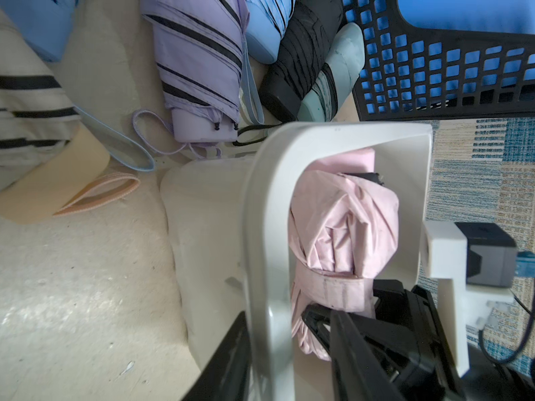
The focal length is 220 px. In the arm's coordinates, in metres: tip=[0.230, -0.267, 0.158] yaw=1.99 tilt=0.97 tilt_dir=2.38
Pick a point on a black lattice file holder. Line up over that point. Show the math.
Black lattice file holder: at (433, 74)
Going straight down, the gripper lands at: (154, 247)
Error right in the picture: about 0.323 m
Error up in the picture: about 0.174 m
Picture right, in the arm's axes = (cos(yaw), sin(yaw)) = (cos(1.99), sin(1.99)) = (-0.407, 0.913)
Picture up, in the arm's axes = (-sin(yaw), cos(yaw)) = (-0.913, -0.407)
Move = error right * picture right + error up * picture up = 0.323 * (-0.407, 0.913) + 0.174 * (-0.913, -0.407) = (-0.290, 0.224) m
Goal = tip + move = (0.230, -0.267) + (-0.290, 0.224) = (-0.060, -0.043) m
Distance to move = sqrt((-0.290)^2 + 0.224^2) = 0.366 m
Already lined up (within 0.02 m)? 0.366 >= 0.02, so no
